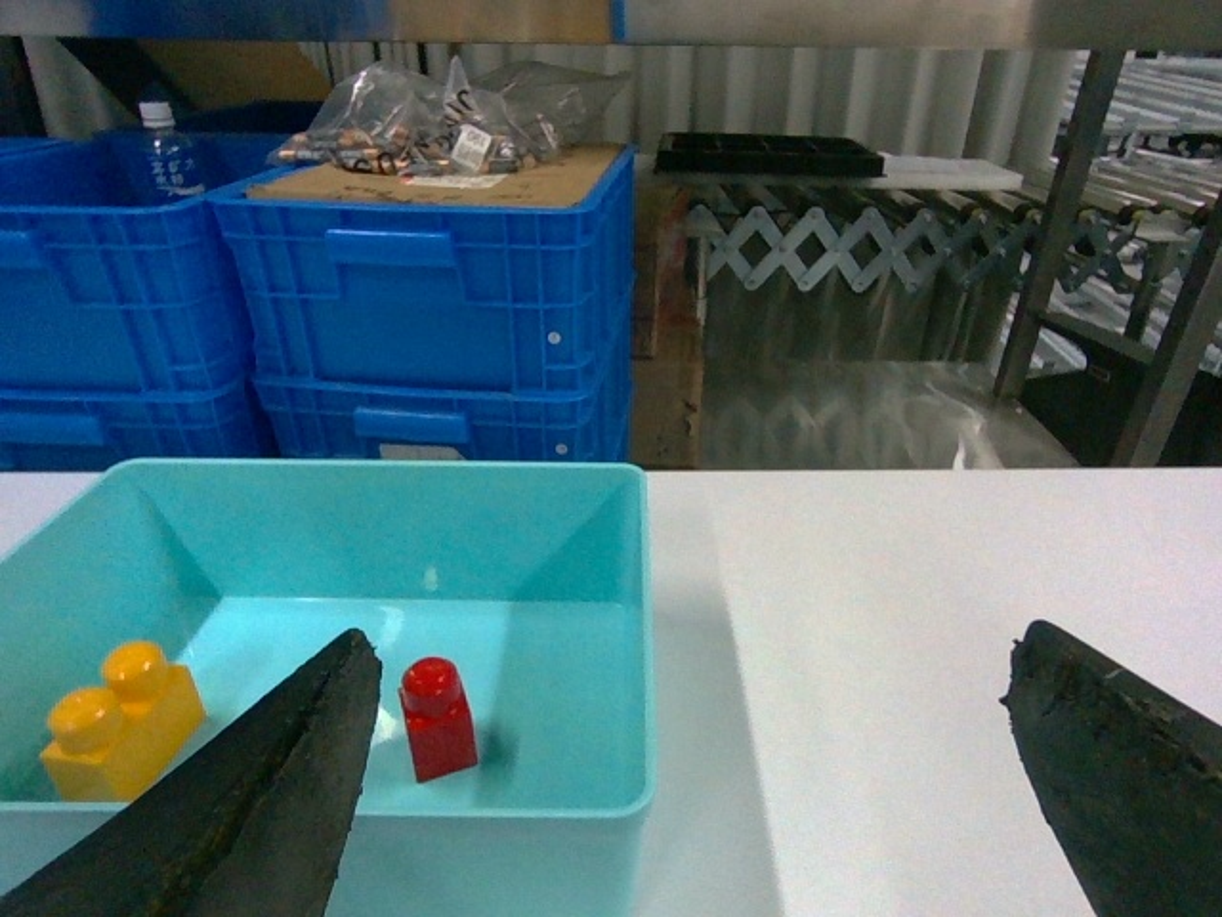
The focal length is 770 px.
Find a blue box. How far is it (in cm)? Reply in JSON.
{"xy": [121, 295], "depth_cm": 62.1}
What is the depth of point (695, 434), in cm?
114.4
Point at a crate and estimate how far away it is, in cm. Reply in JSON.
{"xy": [506, 572], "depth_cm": 48.4}
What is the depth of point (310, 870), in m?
0.086
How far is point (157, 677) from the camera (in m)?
0.368
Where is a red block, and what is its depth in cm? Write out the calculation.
Position in the image: (430, 692)
Edges: (407, 723), (468, 711)
Size in the image = √((468 - 407)² + (723 - 711)²) = 62 px
True size ≈ 2.9 cm
Depth = focal length × true size / size in the image = 770 × 2.9 / 62 = 36.0 cm
